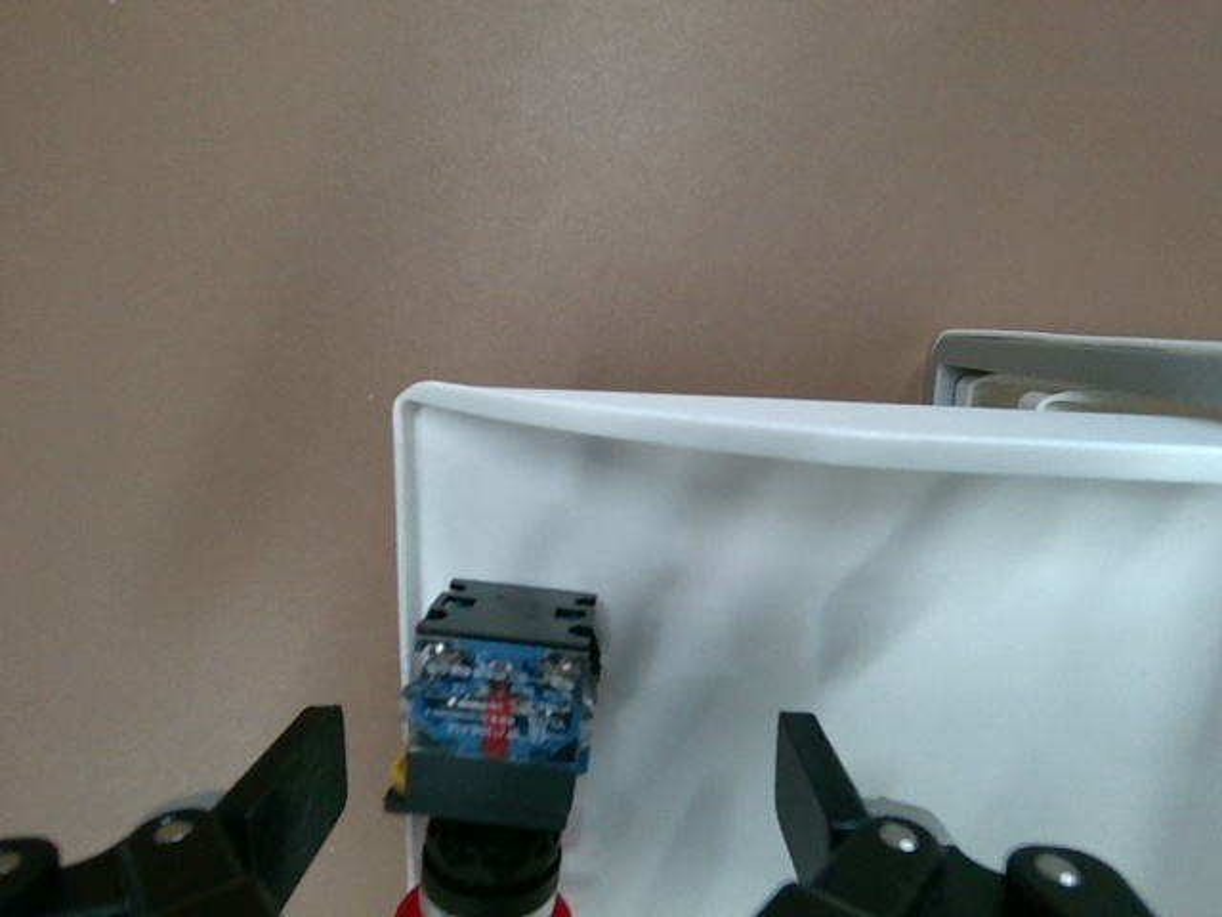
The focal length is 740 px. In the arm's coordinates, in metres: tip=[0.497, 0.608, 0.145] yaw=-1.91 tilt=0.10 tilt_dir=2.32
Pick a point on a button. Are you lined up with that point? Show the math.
Button: pixel (503, 702)
Going straight down, the gripper lands at: (567, 730)
Gap right in the picture ≈ -0.009 m
Gap up in the picture ≈ 0.018 m
Picture right, in the arm's axes = (cos(yaw), sin(yaw)) = (cos(-1.91), sin(-1.91)) = (-0.333, -0.943)
Picture up, in the arm's axes = (-sin(yaw), cos(yaw)) = (0.943, -0.333)
Move = gap right · picture right + gap up · picture up = -0.009 · (-0.333, -0.943) + 0.018 · (0.943, -0.333) = (0.020, 0.002) m
Target = tip + move = (0.497, 0.608) + (0.020, 0.002) = (0.517, 0.610) m
Length of the move = √(0.020² + 0.002²) = 0.02010 m
Lined up (within 0.02 m)? 0.02010 ≥ 0.02, so no
